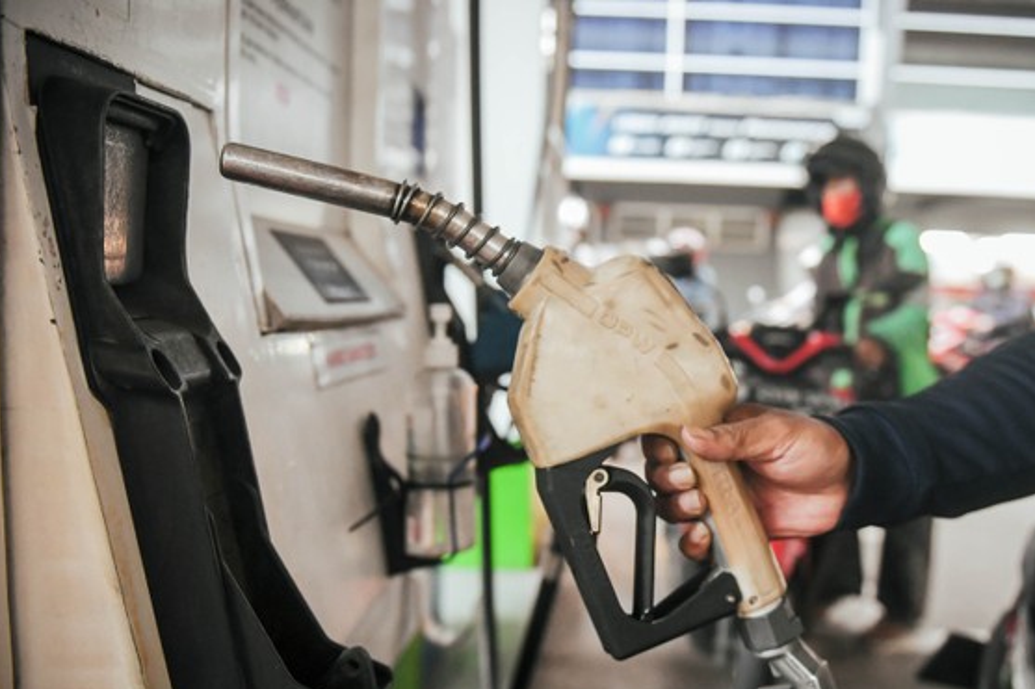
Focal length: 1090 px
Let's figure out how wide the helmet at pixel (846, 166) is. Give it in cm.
26.1 cm
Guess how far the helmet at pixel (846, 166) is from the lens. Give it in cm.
363.1 cm from the camera.
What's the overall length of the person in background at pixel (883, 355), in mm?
Roughly 1674 mm.
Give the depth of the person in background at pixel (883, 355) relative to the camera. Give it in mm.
The camera is 3506 mm from the person in background at pixel (883, 355).
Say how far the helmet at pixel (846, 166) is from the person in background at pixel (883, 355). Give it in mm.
approx 653 mm
